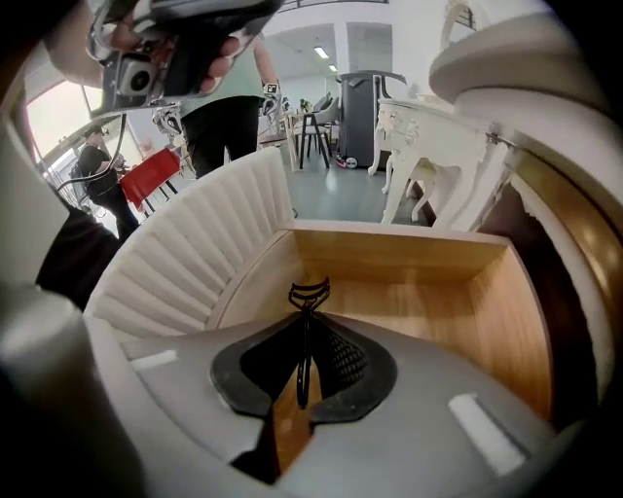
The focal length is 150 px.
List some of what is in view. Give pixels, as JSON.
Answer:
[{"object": "thin black eyelash curler", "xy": [307, 326]}]

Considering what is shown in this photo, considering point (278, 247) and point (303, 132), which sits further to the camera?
point (303, 132)

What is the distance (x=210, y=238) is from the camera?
0.08m

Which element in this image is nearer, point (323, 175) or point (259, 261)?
point (259, 261)

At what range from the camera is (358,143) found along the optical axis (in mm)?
1409

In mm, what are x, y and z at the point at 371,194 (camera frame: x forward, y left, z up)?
(1235, -527, 475)

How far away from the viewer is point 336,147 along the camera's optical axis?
6.509 feet

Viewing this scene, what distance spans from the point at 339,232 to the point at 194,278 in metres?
0.11

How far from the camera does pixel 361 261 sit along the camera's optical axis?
15.0cm

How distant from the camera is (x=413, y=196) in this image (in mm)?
1159

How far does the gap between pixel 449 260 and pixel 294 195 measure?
1362mm

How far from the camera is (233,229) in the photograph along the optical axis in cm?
9.3

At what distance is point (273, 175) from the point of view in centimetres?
10.3

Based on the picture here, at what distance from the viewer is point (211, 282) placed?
3.46 inches

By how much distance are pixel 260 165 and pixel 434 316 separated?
24.3cm

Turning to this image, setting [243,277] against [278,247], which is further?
[278,247]

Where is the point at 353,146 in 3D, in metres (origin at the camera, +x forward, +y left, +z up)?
(1.458, -0.467, 1.145)

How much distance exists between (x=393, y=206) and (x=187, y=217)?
32.06 inches
